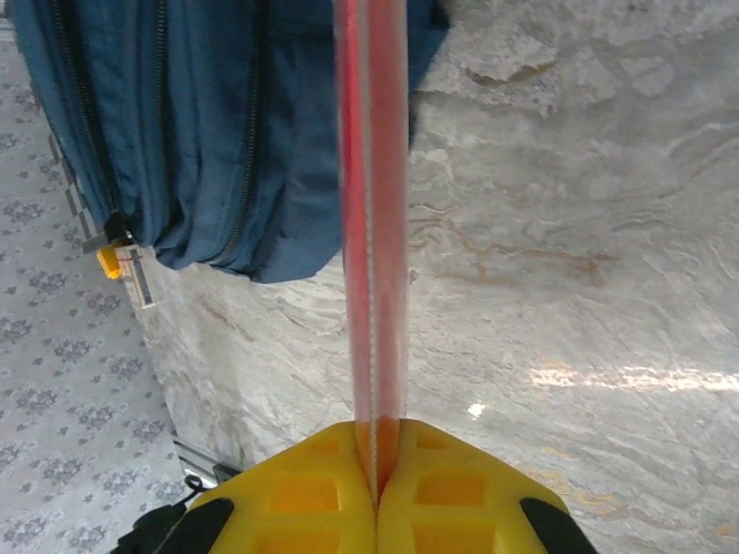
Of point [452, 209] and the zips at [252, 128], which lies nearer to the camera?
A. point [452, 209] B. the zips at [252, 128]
B

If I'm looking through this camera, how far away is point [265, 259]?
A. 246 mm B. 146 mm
A

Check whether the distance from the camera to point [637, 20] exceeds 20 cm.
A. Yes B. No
B

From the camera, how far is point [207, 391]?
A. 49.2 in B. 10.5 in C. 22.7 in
C

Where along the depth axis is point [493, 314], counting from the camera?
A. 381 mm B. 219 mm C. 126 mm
B

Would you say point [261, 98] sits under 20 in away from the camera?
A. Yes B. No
A

